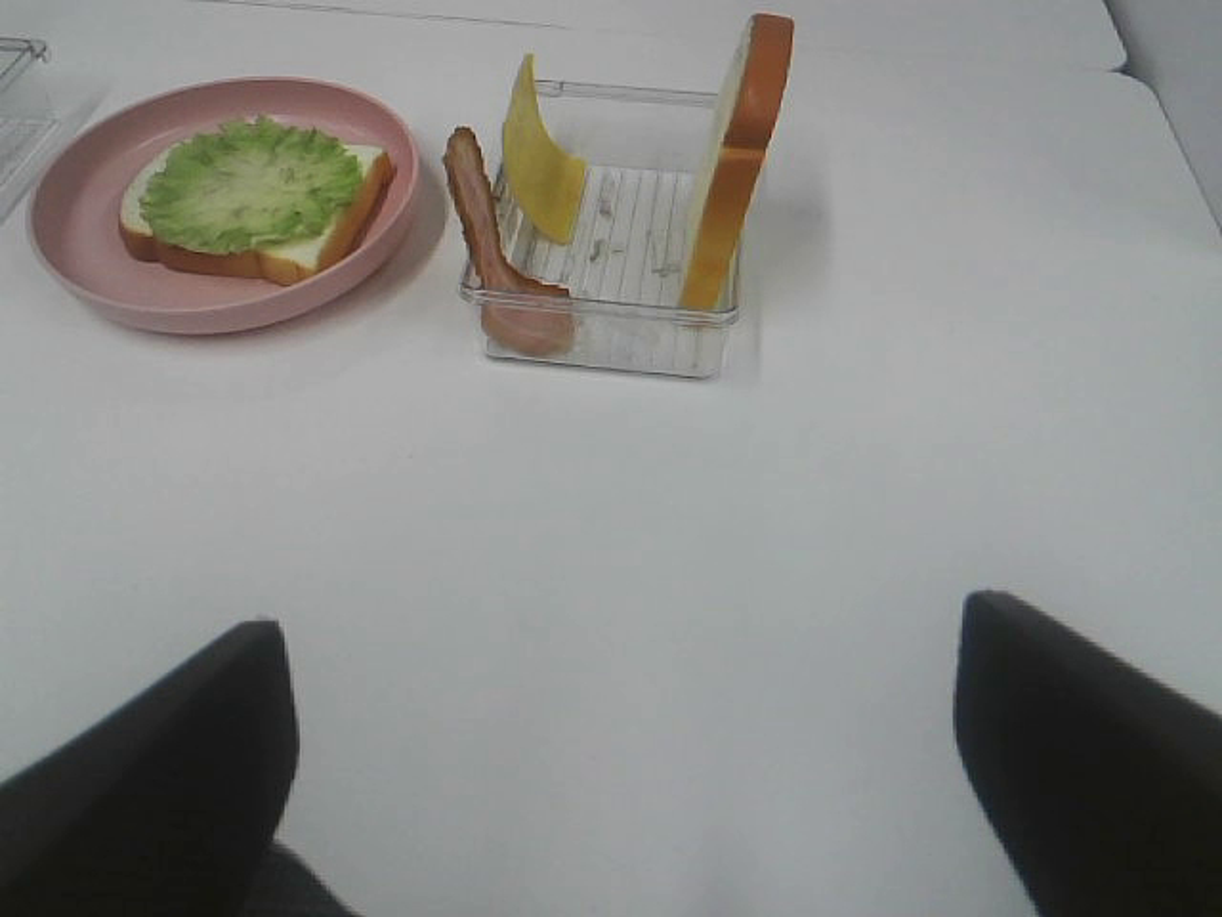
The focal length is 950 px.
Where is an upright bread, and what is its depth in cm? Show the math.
Location: (736, 165)
Edge pixels: (710, 155), (760, 169)
Apparent size = sqrt((760 - 710)^2 + (169 - 155)^2) = 52 px
Actual size: about 2.3 cm
Depth = focal length * actual size / apparent size = 950 * 2.3 / 52 = 42.0 cm
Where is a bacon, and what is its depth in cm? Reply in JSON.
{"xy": [489, 249], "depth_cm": 45.5}
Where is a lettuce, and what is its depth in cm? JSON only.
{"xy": [249, 182], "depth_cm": 52.7}
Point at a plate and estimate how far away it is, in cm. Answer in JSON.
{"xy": [230, 321], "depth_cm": 47.5}
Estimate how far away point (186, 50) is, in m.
0.665
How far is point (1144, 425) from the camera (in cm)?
46.2
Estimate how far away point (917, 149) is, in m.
0.604
